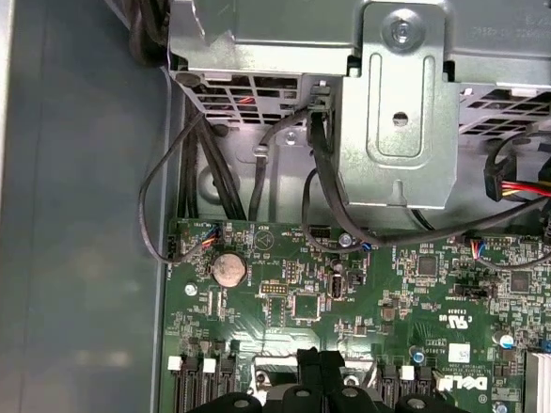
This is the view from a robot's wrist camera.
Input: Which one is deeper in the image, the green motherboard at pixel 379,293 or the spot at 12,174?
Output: The green motherboard at pixel 379,293
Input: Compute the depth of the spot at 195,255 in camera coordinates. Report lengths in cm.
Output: 23.4 centimeters
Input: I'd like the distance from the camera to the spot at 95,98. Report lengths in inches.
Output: 5.9 inches
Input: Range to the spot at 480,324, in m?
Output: 0.226 meters
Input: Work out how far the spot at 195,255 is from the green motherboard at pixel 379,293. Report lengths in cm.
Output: 11.8 centimeters
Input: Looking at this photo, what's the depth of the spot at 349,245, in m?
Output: 0.230 meters
